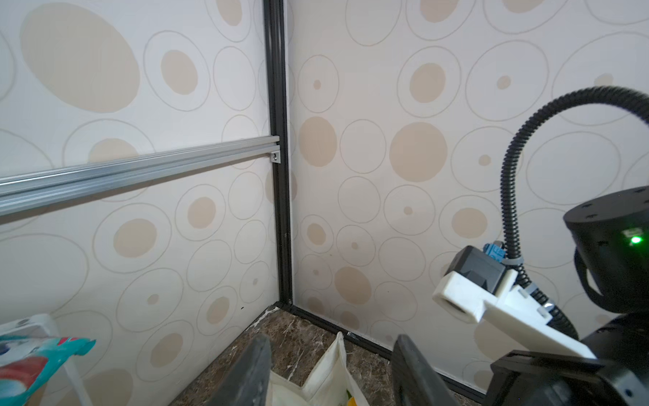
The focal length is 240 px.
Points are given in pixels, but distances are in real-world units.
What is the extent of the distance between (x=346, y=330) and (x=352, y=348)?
0.10 m

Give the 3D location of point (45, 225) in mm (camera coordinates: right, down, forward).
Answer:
(-332, 25, 296)

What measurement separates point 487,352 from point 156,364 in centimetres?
65.8

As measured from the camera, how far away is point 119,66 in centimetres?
33.0

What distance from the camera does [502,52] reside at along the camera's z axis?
0.36 meters

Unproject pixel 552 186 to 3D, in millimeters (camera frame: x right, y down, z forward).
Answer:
(357, -24, 371)

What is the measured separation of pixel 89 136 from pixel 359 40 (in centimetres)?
43.8

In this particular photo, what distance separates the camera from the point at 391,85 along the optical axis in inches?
17.67

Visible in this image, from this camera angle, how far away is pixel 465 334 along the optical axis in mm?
513

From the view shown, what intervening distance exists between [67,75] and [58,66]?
0.01 m

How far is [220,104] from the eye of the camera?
0.47 m

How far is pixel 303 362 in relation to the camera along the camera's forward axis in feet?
1.76

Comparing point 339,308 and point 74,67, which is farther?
point 339,308

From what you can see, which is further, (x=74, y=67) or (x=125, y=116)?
(x=125, y=116)

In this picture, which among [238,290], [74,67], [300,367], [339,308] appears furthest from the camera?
[339,308]

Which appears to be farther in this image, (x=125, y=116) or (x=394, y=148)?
(x=394, y=148)

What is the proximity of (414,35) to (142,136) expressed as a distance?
17.88 inches

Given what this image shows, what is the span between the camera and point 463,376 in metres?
0.55

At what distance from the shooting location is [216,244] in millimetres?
518

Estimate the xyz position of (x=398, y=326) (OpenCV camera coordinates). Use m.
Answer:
(0.186, 0.291, 0.599)

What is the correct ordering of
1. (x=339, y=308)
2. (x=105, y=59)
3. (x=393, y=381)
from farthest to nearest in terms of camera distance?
(x=339, y=308) → (x=105, y=59) → (x=393, y=381)

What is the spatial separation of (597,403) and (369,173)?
0.43 metres

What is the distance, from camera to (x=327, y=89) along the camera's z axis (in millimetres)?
514
